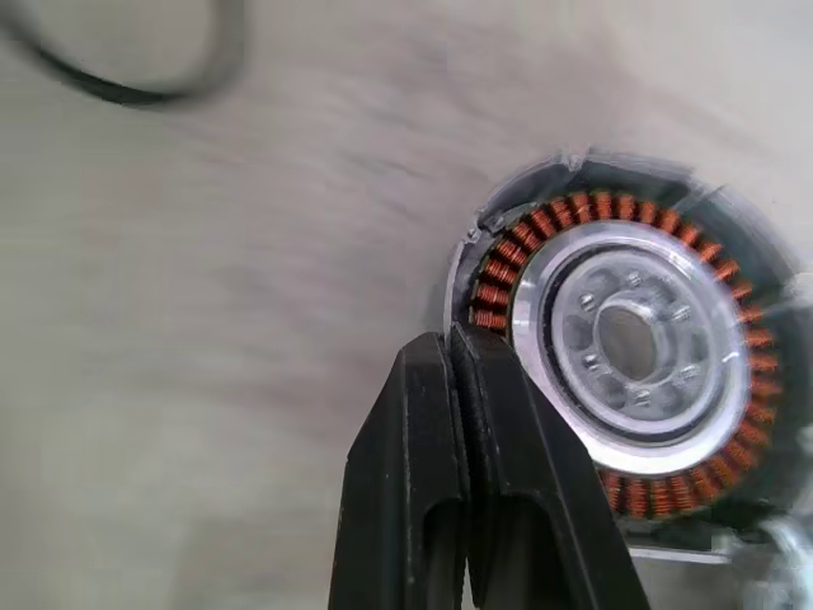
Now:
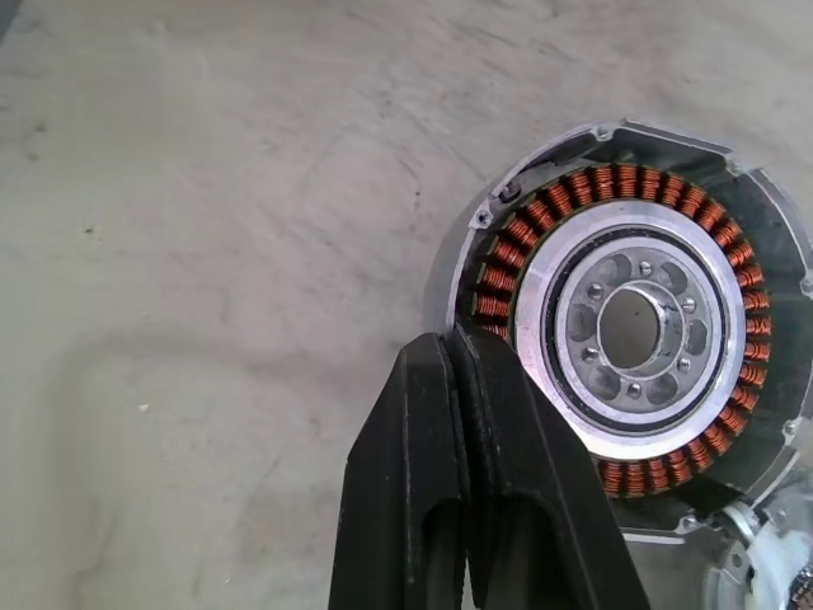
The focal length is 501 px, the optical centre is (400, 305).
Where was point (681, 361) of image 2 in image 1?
moved
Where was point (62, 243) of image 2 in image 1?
out of view
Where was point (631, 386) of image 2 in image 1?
moved
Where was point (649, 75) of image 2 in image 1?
hidden
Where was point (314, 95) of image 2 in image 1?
[202, 284]
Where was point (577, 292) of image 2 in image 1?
moved
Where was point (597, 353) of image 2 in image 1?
moved
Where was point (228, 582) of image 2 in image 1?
out of view
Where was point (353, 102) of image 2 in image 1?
[256, 287]
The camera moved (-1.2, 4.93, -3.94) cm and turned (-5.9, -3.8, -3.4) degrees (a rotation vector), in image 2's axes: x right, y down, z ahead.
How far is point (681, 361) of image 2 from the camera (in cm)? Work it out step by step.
In image 1: it moved, so can't triangulate
Estimated depth: about 11.7 cm
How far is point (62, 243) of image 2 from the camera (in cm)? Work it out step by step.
In image 1: out of view, so can't triangulate
Estimated depth: about 12.9 cm
